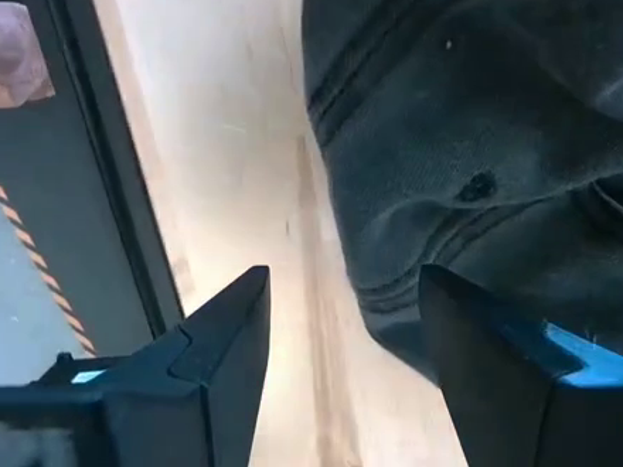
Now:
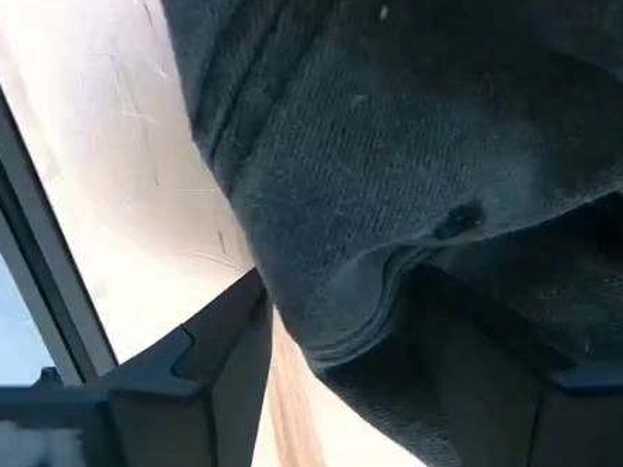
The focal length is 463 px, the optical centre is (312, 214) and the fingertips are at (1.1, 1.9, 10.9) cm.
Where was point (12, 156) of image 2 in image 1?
[124, 159]
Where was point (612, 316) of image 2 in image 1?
[608, 287]
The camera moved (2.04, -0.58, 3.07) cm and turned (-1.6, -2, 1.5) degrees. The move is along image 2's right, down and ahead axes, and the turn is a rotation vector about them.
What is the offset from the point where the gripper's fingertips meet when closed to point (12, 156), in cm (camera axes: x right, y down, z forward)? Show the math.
Match in image 1: (124, 159)
Lens distortion: small
Without the rotation = (124, 159) rotated by (1.6, 2, -1.5) degrees = (140, 151)
Shift in x = 140 - 12 = 128 px
Pixels from centre = 140 - 312 = -172 px
Depth = (focal length · move right - pixels from centre · move ahead) / shift = (463 · 2.04 - (-172) · 3.07) / 128 = (944.52 - (-528.04)) / 128 = 1472.56 / 128 = 11.5 cm
Right of the camera = (x - centre x) · depth / focal length = (12 - 312) · 11.5 / 463 = -7.5 cm
Down from the camera = (y - centre y) · depth / focal length = (156 - 214) · 11.5 / 463 = -1.4 cm
Offset = (right, down, depth) - fingertips = (-7.5, -1.4, 11.5) - (1.1, 1.9, 10.9) = (-8.6, -3.3, 0.6) cm
Between the fingers? no
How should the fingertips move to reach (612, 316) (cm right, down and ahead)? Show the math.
Match in image 1: (608, 287)
Lens distortion: small
Without the rotation = (608, 287) rotated by (1.6, 2, -1.5) degrees = (632, 267)
Shift in y = 267 - 316 = -49 px
Pixels from centre = 267 - 214 = 53 px
Depth = (focal length · move down - pixels from centre · move ahead) / shift = (463 · (-0.58) - 53 · 3.07) / (-49) = (-268.54 - 162.71) / (-49) = -431.25 / (-49) = 8.8 cm
Right of the camera = (x - centre x) · depth / focal length = (612 - 312) · 8.8 / 463 = 5.7 cm
Down from the camera = (y - centre y) · depth / focal length = (316 - 214) · 8.8 / 463 = 1.9 cm
Offset = (right, down, depth) - fingertips = (5.7, 1.9, 8.8) - (1.1, 1.9, 10.9) = (4.6, 0.0, -2.1) cm
Between the fingers? maybe
